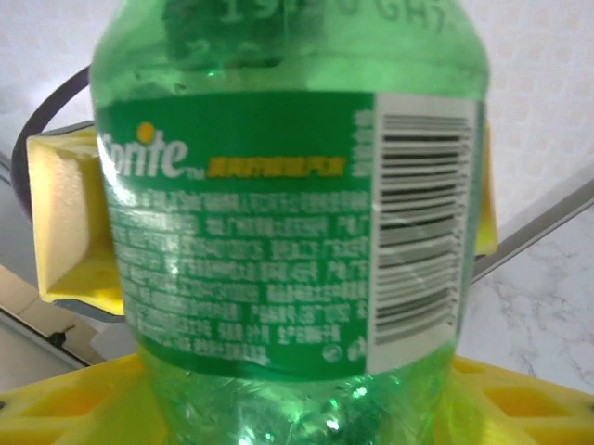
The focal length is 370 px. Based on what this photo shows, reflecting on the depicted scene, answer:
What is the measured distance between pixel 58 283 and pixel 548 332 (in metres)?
0.652

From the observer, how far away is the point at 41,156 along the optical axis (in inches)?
2.64

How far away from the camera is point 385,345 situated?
0.058m

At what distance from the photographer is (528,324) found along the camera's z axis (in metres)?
0.574

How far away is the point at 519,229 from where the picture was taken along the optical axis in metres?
0.745

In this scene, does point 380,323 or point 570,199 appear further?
point 570,199

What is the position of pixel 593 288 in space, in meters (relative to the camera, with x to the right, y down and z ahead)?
(0.443, 0.095, 0.540)

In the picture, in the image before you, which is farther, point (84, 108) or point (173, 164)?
point (84, 108)

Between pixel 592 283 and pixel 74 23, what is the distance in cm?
89.9

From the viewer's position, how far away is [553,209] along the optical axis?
2.356 ft

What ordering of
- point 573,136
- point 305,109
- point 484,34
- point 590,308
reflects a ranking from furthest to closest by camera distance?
point 573,136 → point 484,34 → point 590,308 → point 305,109

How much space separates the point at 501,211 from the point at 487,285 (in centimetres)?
15.5

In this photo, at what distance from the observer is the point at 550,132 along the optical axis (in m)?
0.662

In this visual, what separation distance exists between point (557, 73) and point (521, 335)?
446 millimetres

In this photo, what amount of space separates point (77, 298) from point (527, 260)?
2.463 feet

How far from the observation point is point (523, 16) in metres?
0.583

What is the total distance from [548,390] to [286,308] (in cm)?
5.3

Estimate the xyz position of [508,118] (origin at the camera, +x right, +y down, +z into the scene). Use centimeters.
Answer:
(38.0, -19.3, 65.1)

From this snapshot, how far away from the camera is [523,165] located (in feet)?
2.259

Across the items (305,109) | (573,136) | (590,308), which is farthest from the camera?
(573,136)

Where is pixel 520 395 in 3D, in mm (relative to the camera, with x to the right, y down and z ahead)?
(42, 32, 68)

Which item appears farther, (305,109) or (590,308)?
(590,308)

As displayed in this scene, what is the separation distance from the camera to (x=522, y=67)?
2.018ft
